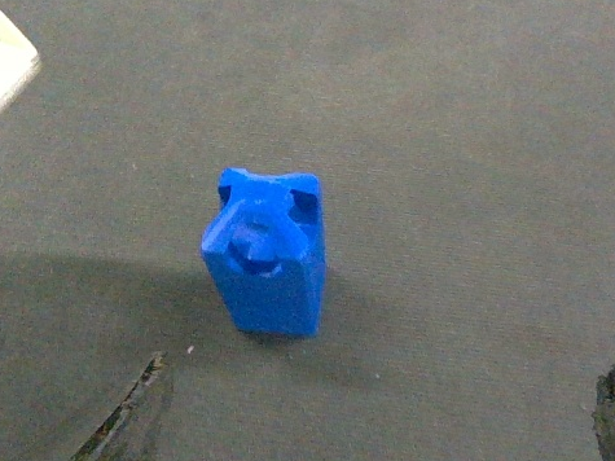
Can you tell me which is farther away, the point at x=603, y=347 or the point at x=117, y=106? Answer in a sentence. Depth comparison of the point at x=603, y=347 and the point at x=117, y=106: the farther is the point at x=117, y=106.
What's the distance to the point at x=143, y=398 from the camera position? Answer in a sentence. In camera coordinates, the point at x=143, y=398 has a depth of 0.084 m.
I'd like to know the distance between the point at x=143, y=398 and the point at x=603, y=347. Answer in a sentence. The segment joining the point at x=143, y=398 and the point at x=603, y=347 has a length of 0.259 m.
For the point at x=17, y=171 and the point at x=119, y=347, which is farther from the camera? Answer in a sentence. Comparing the point at x=17, y=171 with the point at x=119, y=347, the object at greater depth is the point at x=17, y=171.
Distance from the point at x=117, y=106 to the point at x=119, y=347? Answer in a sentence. A string stretched from the point at x=119, y=347 to the point at x=117, y=106 would measure 0.195 m.
